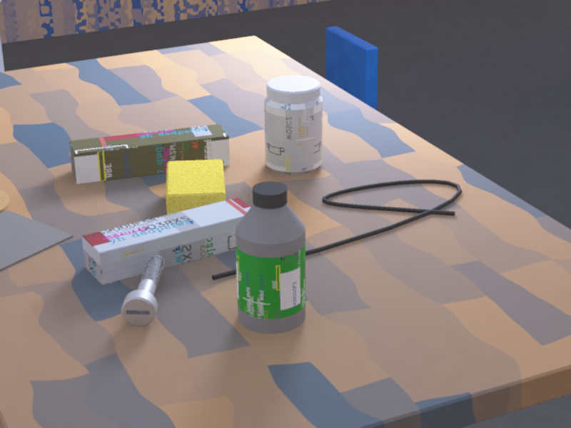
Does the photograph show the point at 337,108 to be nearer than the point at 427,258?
No

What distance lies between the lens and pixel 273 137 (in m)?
1.344

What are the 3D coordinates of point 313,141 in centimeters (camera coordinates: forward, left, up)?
(134.5, -3.2, 8.3)

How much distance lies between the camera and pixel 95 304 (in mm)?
1087

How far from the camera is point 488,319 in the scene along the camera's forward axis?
3.467ft

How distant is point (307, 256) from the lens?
117.2 cm

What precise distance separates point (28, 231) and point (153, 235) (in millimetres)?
164

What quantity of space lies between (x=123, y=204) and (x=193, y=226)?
6.34 inches

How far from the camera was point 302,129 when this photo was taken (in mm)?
1331

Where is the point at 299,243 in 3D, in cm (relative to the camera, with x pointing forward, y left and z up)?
(101.4, -1.2, -2.5)

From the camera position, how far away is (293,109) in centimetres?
132.0

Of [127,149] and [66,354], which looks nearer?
[66,354]

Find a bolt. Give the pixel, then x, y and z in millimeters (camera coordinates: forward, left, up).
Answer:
(143, 299), at (1037, 125, -75)

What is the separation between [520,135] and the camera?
3.224 metres

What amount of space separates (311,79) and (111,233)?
1.106ft

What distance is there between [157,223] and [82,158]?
0.208m

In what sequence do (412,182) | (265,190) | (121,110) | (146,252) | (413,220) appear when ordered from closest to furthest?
(265,190)
(146,252)
(413,220)
(412,182)
(121,110)

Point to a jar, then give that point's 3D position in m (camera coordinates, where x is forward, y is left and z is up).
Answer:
(293, 125), at (1.327, -0.009, 0.100)

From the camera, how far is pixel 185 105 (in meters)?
1.580
